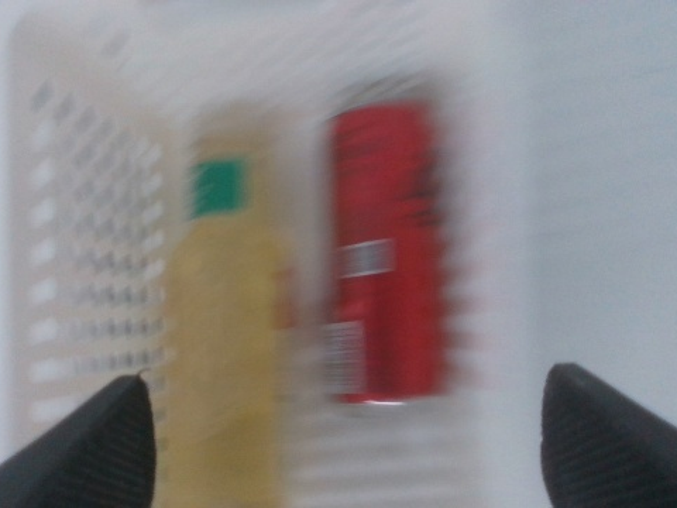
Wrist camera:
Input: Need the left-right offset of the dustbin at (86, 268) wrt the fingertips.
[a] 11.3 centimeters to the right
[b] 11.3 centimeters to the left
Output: b
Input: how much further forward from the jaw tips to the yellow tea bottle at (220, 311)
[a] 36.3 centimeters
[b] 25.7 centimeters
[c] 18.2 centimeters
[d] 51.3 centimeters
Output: c
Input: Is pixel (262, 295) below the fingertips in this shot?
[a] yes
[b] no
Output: b
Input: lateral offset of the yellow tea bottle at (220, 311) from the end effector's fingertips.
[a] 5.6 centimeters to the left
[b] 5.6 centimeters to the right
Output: a
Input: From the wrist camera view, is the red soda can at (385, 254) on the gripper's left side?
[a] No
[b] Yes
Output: a
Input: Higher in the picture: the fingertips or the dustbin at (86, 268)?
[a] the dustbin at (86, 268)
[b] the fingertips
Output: a
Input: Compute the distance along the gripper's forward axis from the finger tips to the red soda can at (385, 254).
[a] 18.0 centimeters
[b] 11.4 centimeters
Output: a
